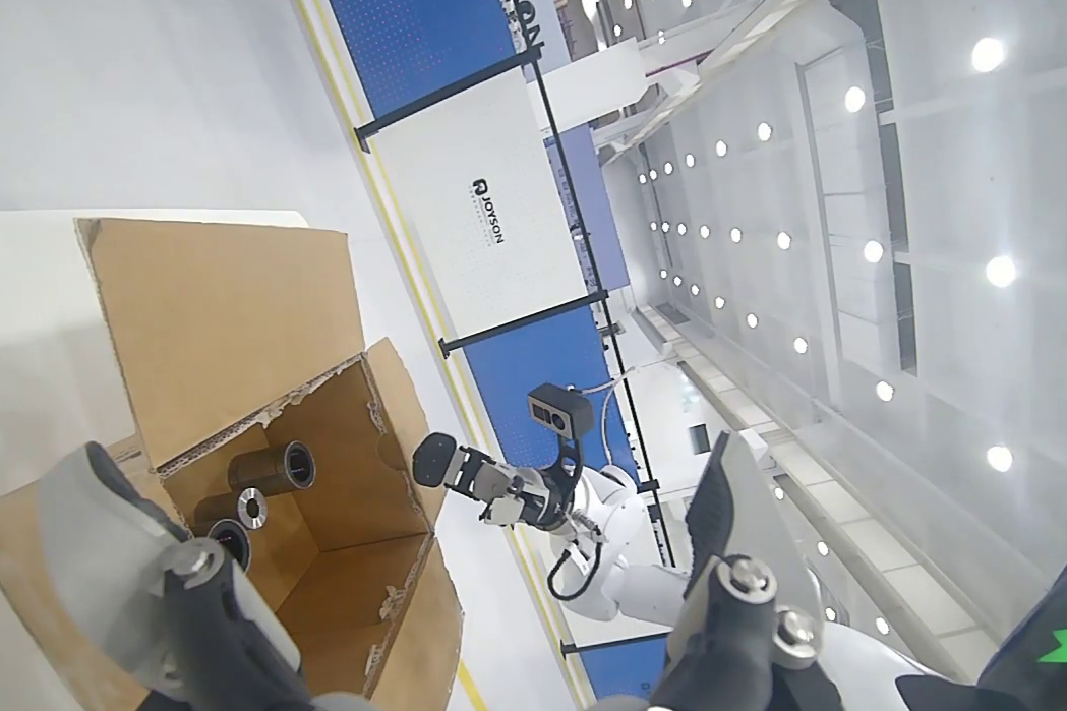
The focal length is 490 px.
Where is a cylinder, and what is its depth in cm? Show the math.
Position in the image: (288, 468)
Edges: (229, 479), (315, 462)
Span in pixels = √((315 − 229)² + (479 − 462)²) = 88 px
True span ≈ 8.5 cm
Depth = focal length × true span / span in pixels = 490 × 8.5 / 88 = 47.3 cm
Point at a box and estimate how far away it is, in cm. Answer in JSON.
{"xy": [233, 327], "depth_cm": 30.0}
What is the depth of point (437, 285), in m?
3.150
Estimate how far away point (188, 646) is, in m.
0.067
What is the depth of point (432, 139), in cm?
280.0
